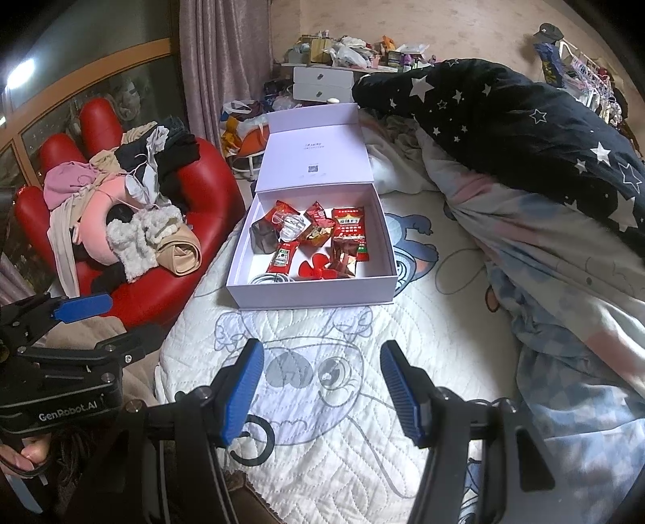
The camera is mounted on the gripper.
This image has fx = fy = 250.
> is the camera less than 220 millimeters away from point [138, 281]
No.
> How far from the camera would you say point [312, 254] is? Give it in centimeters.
The depth is 36.5 centimeters.
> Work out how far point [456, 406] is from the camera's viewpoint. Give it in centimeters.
Maybe 6.5 centimeters.
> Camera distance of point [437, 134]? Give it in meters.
That's 0.321 meters.
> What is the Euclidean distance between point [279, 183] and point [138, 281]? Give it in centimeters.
Best guess: 46.6 centimeters.
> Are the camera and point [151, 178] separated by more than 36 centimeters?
Yes.
